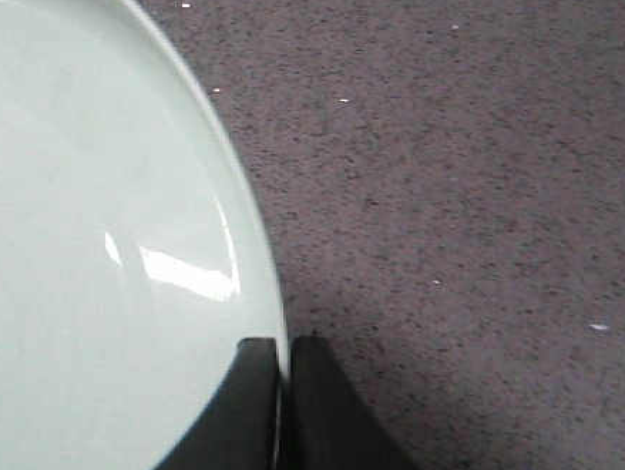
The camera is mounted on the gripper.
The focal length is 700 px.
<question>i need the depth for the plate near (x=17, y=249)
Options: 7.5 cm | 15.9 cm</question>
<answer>15.9 cm</answer>
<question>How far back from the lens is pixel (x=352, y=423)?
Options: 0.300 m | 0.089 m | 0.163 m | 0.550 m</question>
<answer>0.089 m</answer>
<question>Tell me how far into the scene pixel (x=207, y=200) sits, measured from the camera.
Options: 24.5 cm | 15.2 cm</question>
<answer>15.2 cm</answer>
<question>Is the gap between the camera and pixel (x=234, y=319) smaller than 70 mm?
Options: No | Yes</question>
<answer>No</answer>
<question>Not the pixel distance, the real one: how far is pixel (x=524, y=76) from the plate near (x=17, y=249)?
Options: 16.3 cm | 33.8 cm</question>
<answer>33.8 cm</answer>
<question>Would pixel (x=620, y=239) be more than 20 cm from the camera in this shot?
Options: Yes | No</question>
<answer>Yes</answer>
